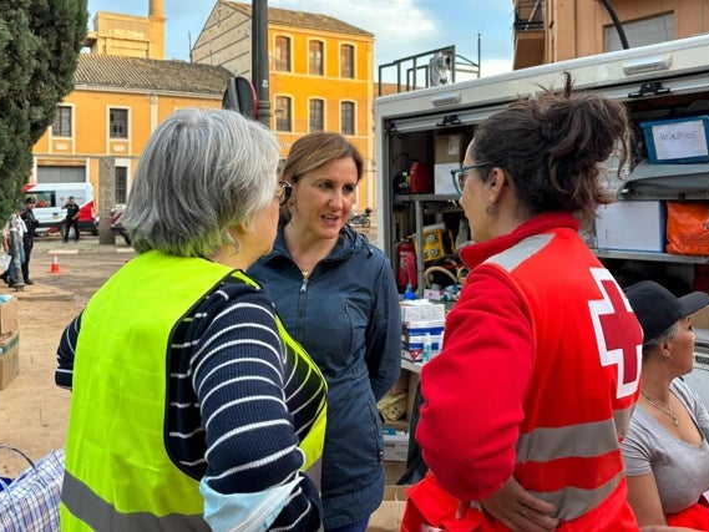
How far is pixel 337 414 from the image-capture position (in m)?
2.49

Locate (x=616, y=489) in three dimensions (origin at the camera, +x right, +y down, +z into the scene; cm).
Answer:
(60, 51, 163)

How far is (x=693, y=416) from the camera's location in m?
2.45

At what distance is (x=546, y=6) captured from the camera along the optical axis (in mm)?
16494

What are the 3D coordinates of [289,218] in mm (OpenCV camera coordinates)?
(-254, -186, 2822)

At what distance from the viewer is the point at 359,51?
51.5m

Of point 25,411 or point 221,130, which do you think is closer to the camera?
point 221,130

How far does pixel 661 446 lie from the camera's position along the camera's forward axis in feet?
7.21

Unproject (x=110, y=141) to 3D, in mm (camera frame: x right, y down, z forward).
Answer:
(-14592, -7453, 43256)

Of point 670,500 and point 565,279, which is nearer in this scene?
point 565,279

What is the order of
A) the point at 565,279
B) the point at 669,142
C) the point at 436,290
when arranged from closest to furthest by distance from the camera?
the point at 565,279, the point at 669,142, the point at 436,290

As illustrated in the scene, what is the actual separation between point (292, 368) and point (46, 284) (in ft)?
53.6

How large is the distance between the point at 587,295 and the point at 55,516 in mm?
2134

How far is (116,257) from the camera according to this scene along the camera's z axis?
23831 mm

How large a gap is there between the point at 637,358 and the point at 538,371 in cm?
33

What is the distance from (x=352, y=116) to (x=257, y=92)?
45.8 meters

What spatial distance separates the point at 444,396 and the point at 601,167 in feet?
2.35

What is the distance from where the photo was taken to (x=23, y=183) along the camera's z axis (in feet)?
14.8

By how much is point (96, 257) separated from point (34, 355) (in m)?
15.6

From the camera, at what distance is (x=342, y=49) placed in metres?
50.9

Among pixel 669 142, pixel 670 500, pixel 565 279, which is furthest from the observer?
pixel 669 142

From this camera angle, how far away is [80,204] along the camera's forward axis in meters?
33.6
